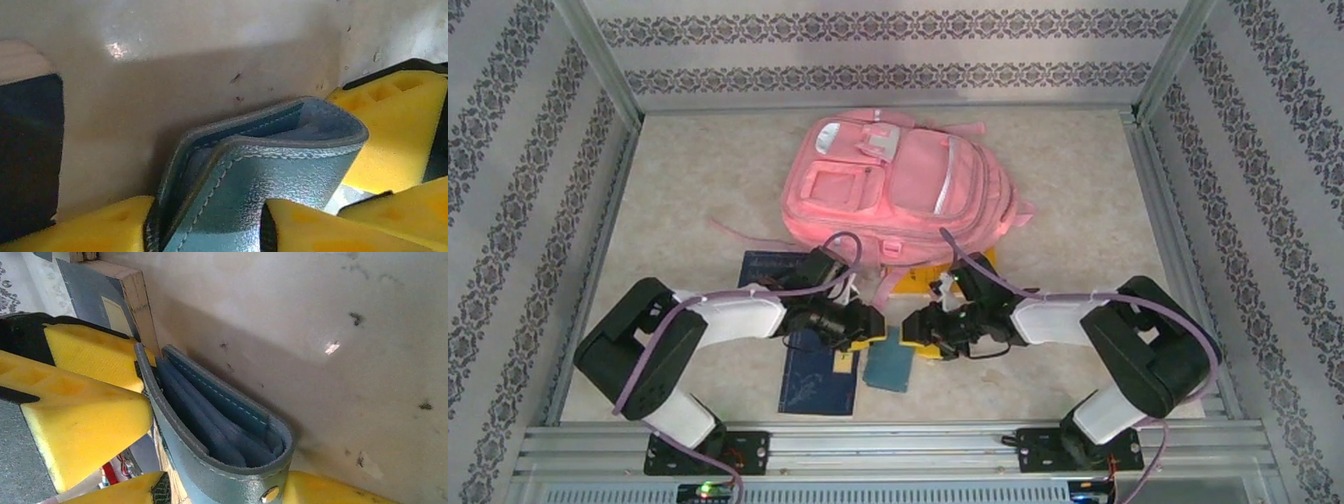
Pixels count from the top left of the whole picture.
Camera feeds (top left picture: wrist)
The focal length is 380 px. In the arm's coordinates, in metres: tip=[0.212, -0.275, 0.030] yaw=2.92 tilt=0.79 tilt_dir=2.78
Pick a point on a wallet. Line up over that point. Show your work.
Wallet: at (262, 166)
Spot straight below the gripper: (208, 214)
Gap right in the image ≈ 0.014 m
Gap up in the image ≈ 0.009 m
Image right, in the arm's axes = (cos(yaw), sin(yaw)) = (cos(2.92), sin(2.92)) = (-0.976, 0.220)
Image up, in the arm's axes = (-sin(yaw), cos(yaw)) = (-0.220, -0.976)
Move = gap right × image right + gap up × image up = 0.014 × (-0.976, 0.220) + 0.009 × (-0.220, -0.976) = (-0.016, -0.006) m
New position = tip + move = (0.212, -0.275) + (-0.016, -0.006) = (0.196, -0.281) m
Length of the move = √((-0.016)² + (-0.006)²) = 0.017 m
Lined up already (within 0.02 m)? 0.017 < 0.02, so yes
